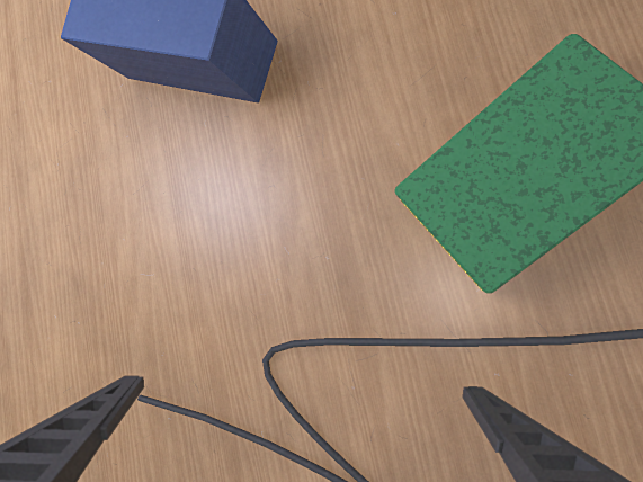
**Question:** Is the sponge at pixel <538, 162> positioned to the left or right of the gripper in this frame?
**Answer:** Easy: right.

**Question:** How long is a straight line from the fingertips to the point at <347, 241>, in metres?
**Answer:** roughly 0.105 metres

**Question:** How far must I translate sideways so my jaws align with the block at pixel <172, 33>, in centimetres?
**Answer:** Probably 6.9 centimetres to the left.

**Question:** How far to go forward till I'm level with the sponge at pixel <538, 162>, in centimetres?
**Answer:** Around 5.5 centimetres to go.

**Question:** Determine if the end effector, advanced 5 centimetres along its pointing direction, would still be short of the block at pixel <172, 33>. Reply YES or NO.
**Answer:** YES

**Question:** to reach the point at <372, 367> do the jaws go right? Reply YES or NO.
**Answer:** YES

